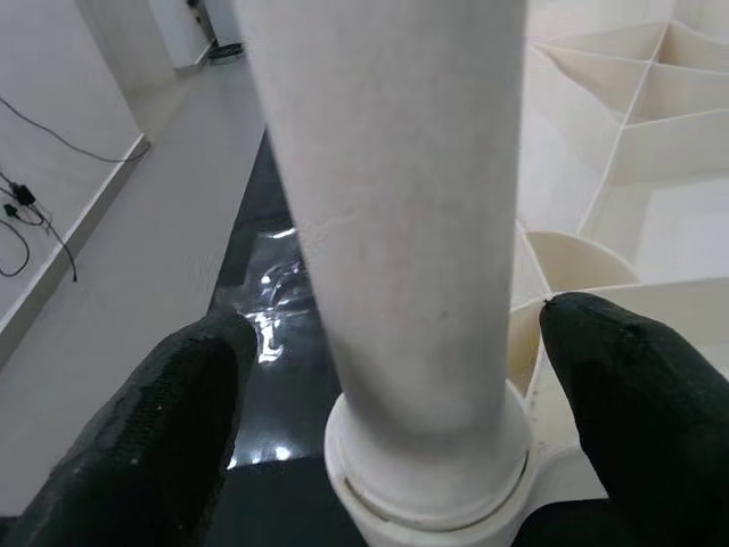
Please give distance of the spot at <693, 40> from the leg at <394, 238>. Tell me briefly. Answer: About 38.2 cm, straight-line.
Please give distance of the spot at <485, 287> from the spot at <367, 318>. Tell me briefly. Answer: About 2.1 cm, straight-line.
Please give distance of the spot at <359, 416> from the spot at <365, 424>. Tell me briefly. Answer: About 0.2 cm, straight-line.
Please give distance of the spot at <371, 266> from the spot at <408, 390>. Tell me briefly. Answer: About 2.8 cm, straight-line.
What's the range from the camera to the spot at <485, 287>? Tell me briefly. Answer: It's about 7.8 cm away.
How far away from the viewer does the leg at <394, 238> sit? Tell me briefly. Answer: Close to 6.9 cm.
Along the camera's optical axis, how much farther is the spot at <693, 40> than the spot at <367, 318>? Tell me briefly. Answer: Around 24.8 cm deeper.
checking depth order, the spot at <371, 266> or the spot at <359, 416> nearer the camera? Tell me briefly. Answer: The spot at <371, 266>, it seems.
